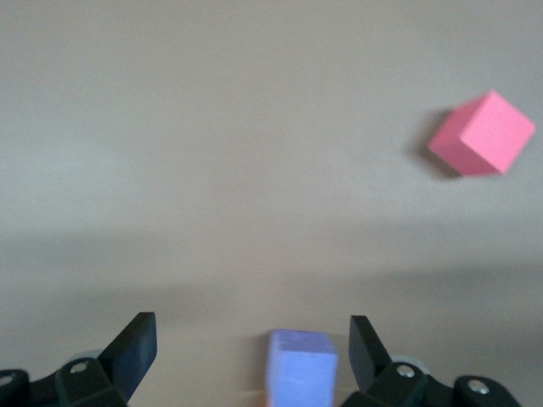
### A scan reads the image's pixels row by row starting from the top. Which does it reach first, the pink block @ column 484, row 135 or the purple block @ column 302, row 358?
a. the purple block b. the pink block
b

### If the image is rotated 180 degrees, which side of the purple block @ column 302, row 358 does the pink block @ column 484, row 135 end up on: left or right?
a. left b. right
a

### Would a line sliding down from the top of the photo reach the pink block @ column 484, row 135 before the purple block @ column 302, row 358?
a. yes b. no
a

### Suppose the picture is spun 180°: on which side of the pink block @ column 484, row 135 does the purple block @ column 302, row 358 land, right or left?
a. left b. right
b

